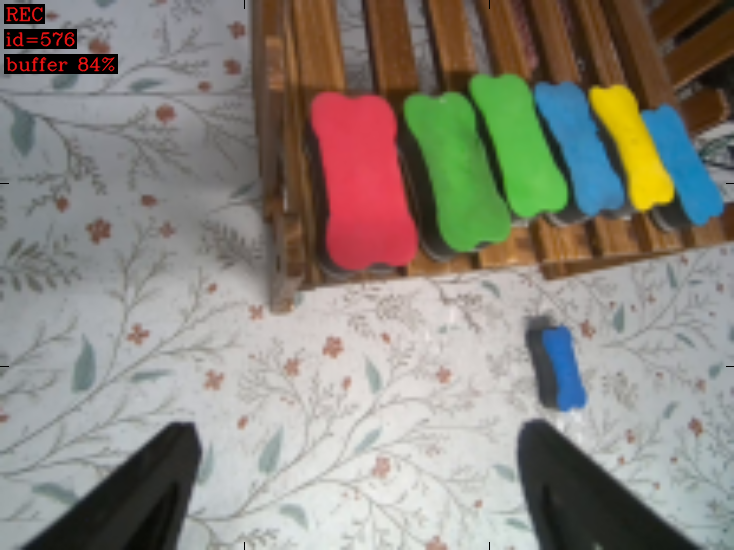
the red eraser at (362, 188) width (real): 4 centimetres
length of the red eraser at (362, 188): 7 centimetres
